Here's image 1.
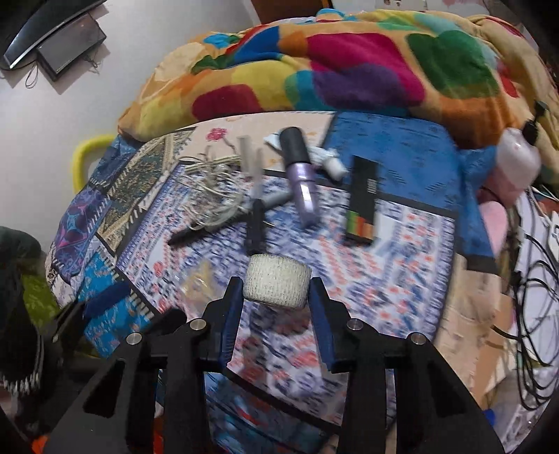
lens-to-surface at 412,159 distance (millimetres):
157
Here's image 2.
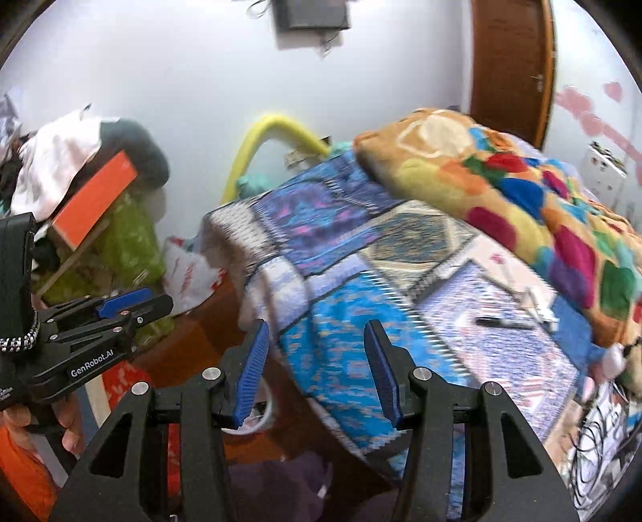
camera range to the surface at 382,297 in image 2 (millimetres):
381
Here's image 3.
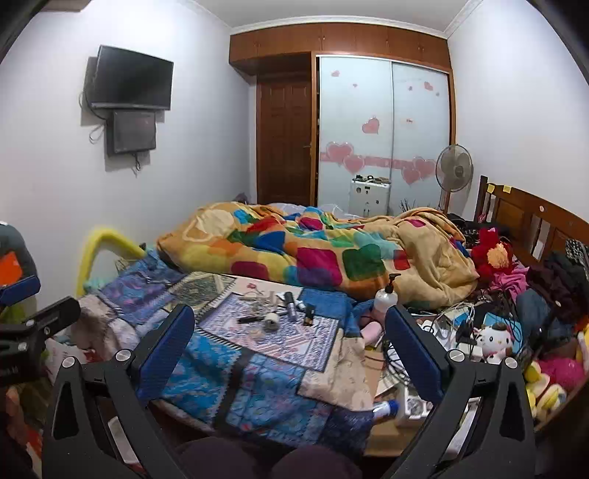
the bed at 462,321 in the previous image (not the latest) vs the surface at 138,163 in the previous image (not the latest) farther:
surface at 138,163 in the previous image (not the latest)
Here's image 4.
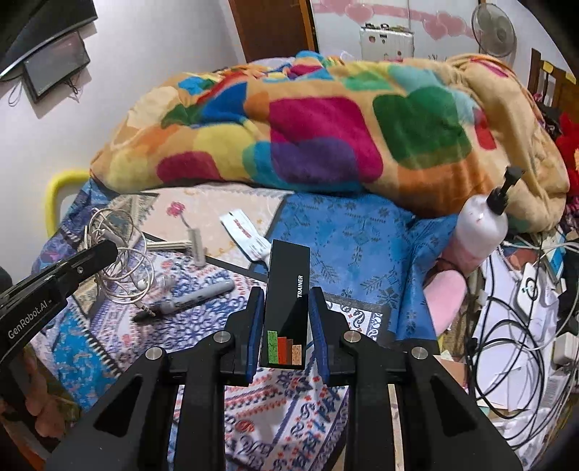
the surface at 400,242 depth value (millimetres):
203
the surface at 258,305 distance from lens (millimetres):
102
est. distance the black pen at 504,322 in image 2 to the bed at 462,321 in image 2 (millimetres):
82
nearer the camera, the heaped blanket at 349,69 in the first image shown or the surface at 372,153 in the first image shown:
surface at 372,153 in the first image shown
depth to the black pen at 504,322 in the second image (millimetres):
306
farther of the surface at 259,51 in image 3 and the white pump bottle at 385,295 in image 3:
surface at 259,51 in image 3
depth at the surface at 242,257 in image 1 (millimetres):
171
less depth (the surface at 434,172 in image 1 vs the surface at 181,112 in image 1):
surface at 434,172 in image 1
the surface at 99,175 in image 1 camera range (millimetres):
415
